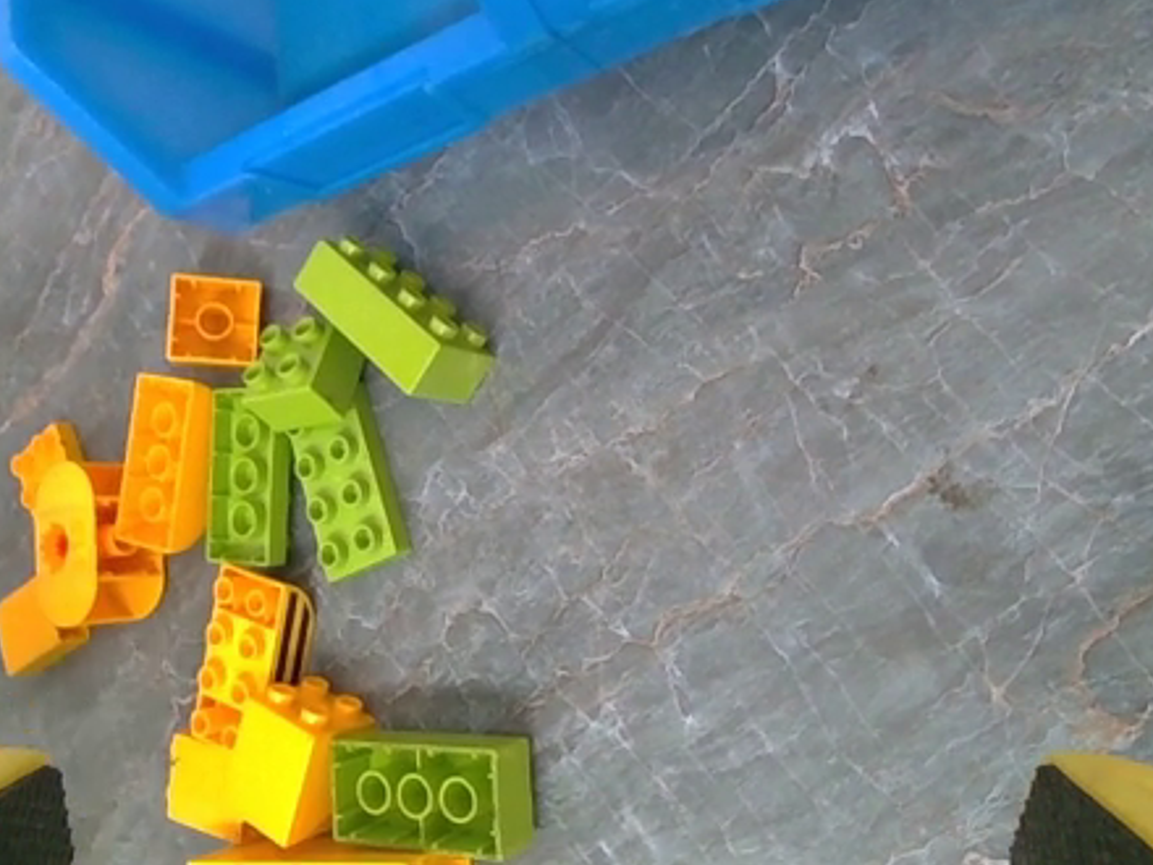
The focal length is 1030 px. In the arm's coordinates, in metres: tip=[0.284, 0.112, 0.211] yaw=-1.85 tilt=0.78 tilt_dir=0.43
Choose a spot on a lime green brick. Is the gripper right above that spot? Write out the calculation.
Lime green brick: at (407, 328)
Going straight down, the gripper lands at: (957, 620)
Offset right in the picture: about -0.150 m
Offset up in the picture: about 0.083 m
Picture right, in the arm's axes = (cos(yaw), sin(yaw)) = (cos(-1.85), sin(-1.85)) = (-0.276, -0.961)
Picture up, in the arm's axes = (-sin(yaw), cos(yaw)) = (0.961, -0.276)
Move = offset right * picture right + offset up * picture up = -0.150 * (-0.276, -0.961) + 0.083 * (0.961, -0.276) = (0.121, 0.121) m
Goal = tip + move = (0.284, 0.112) + (0.121, 0.121) = (0.405, 0.233) m
Length of the move = sqrt(0.121^2 + 0.121^2) = 0.171 m
Lined up (within 0.02 m)? 0.171 >= 0.02, so no
